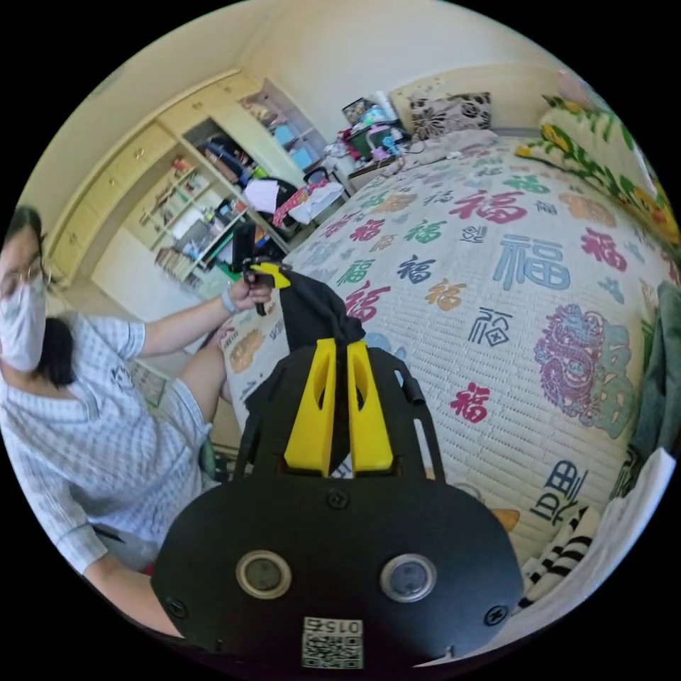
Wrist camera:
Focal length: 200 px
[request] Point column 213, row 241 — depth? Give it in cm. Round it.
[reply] 184 cm
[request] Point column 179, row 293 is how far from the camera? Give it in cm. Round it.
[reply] 203 cm
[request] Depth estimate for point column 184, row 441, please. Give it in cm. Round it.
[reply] 41 cm
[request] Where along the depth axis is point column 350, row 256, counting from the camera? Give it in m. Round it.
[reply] 0.56 m
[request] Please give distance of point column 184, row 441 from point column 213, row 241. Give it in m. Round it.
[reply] 2.30 m
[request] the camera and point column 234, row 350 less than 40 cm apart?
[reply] no
